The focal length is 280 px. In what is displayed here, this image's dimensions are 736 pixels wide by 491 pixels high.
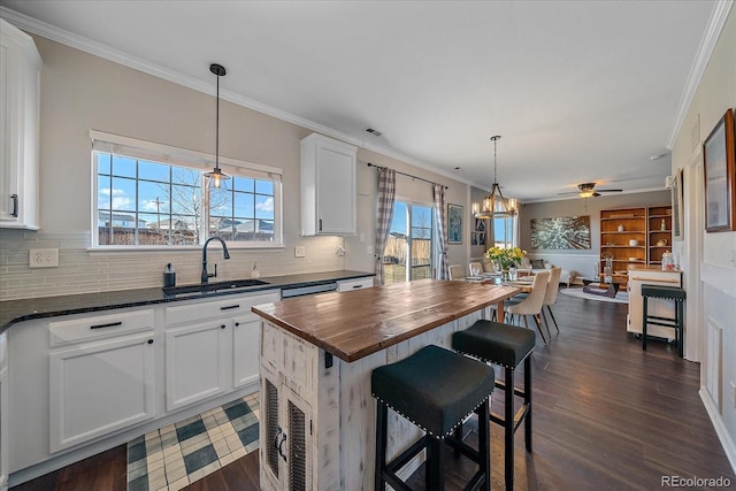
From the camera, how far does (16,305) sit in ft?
5.40

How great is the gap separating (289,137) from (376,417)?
2858 mm

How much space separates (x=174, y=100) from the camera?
2.40 metres

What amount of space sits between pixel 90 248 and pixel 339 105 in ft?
7.94

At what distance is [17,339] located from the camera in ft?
4.79

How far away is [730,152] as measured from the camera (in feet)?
5.11

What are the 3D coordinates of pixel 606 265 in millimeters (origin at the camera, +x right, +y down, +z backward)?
(6505, 533, -7652)

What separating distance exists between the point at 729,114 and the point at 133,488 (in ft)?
12.6

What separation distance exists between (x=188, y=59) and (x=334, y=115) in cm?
138

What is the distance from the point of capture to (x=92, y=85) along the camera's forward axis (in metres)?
2.04

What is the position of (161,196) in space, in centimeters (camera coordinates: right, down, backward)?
(-176, -42, -239)

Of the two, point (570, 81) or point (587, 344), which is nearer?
point (570, 81)

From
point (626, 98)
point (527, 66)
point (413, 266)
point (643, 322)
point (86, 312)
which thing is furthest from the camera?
point (413, 266)

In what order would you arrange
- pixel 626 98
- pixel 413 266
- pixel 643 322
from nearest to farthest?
pixel 626 98
pixel 643 322
pixel 413 266

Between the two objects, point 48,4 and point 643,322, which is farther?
point 643,322

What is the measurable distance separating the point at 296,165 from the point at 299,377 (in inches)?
100.0

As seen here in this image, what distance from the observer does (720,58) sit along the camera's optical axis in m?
1.80

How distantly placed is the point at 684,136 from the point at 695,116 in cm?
69

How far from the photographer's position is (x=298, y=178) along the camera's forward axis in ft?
10.5

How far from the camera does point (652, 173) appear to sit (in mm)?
5605

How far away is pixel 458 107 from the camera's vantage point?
294 cm

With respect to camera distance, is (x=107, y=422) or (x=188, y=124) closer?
(x=107, y=422)

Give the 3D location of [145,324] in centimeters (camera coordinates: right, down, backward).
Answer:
(-144, 51, -182)
